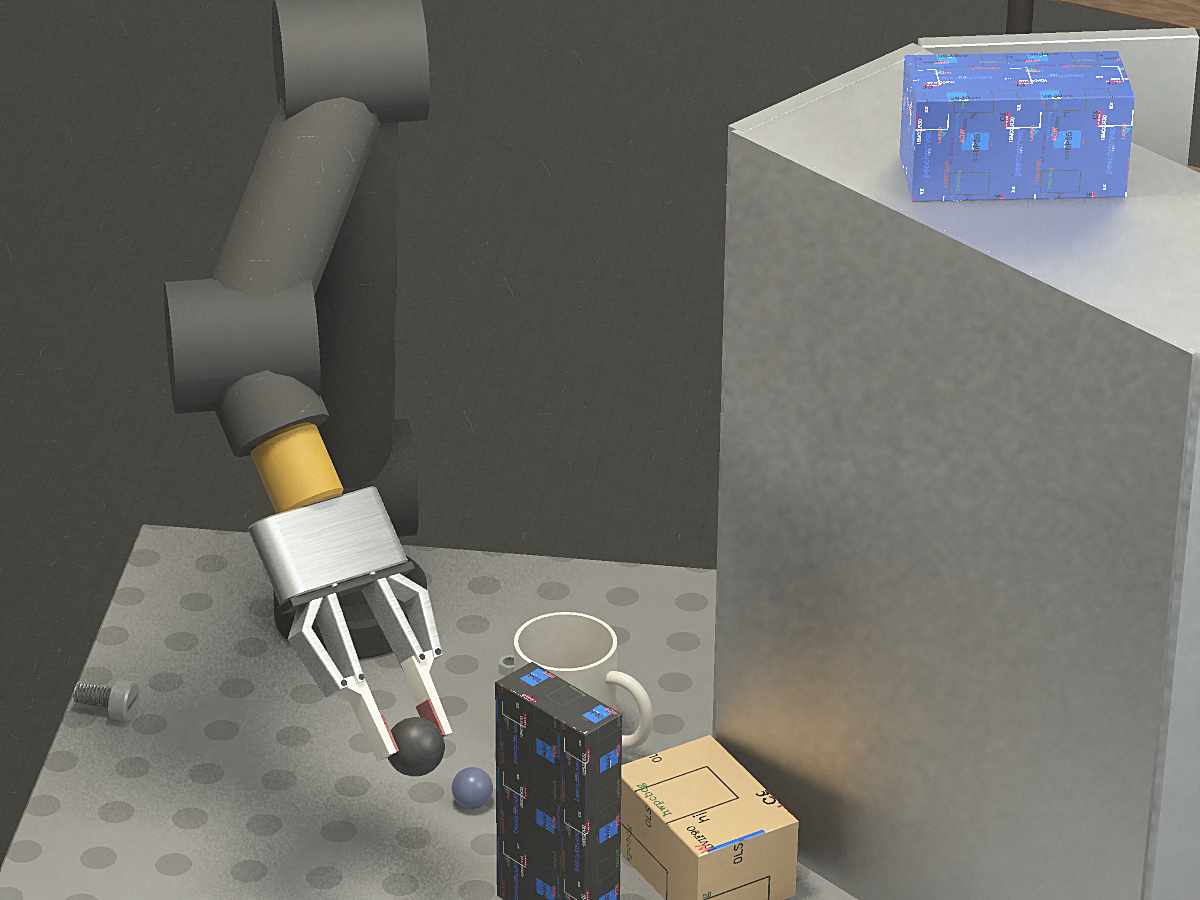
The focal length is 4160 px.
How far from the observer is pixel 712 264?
205.95 inches

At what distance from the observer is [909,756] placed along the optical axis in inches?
111.20

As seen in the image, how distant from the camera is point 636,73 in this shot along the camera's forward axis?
567.6 cm

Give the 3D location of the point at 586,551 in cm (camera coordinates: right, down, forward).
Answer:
(-1.5, 11.4, 467.6)

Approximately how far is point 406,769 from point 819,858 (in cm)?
33.9

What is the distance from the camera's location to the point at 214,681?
3.146 m

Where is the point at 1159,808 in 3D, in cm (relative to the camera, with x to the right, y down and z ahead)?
(35.8, 22.9, 266.1)

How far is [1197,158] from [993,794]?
2.824 m

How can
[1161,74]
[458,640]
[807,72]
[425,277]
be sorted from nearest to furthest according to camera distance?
[1161,74]
[458,640]
[425,277]
[807,72]

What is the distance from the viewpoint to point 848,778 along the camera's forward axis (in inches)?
113.52

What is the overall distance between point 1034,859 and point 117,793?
69.1 cm

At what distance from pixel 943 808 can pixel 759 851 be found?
0.145 meters

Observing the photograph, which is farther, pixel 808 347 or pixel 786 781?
pixel 786 781

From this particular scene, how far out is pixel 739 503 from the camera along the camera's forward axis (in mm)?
2860

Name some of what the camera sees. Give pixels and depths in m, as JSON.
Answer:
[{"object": "box", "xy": [706, 827], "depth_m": 2.886}, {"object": "nut", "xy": [506, 665], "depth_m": 3.151}]

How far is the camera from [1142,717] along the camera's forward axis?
263.6cm

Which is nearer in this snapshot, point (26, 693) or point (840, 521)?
point (840, 521)

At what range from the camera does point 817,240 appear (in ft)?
8.849
